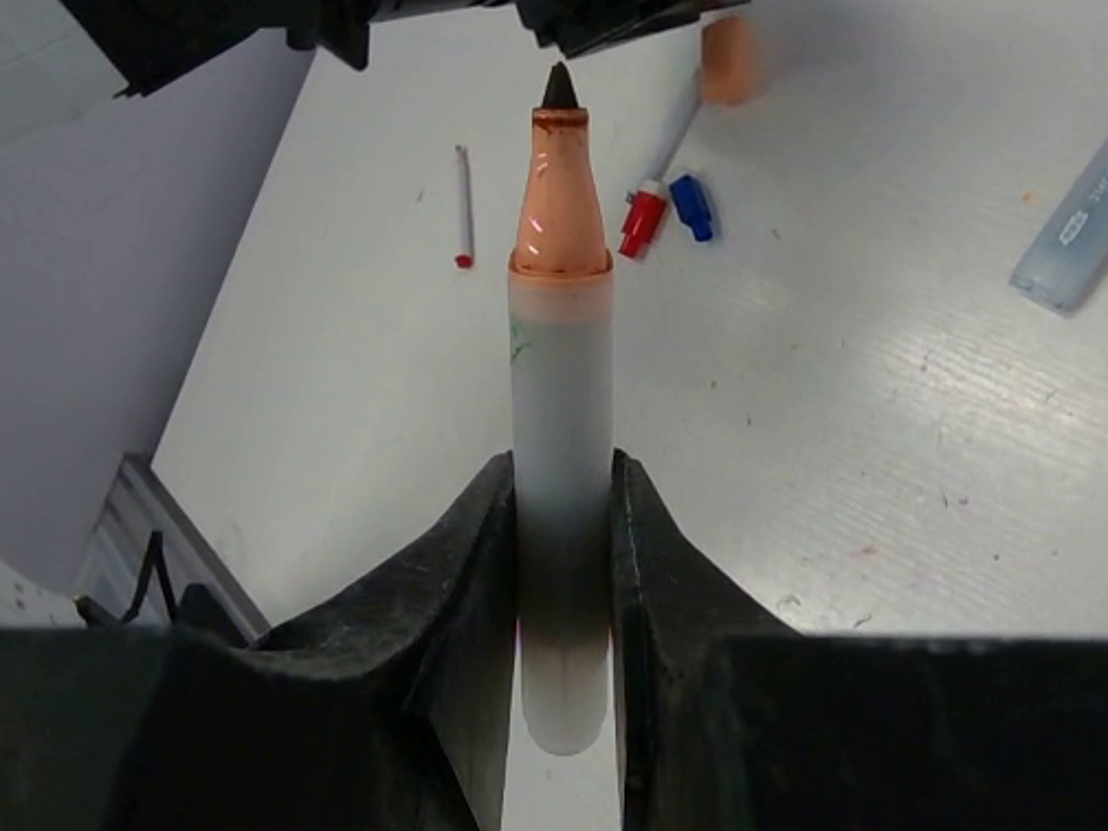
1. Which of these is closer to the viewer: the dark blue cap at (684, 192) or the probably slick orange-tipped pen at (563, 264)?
The probably slick orange-tipped pen
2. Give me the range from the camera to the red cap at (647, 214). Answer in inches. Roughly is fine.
About 17 in
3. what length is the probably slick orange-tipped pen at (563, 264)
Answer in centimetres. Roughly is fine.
About 10 cm
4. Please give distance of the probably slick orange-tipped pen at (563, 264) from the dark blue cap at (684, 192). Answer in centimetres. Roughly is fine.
About 32 cm
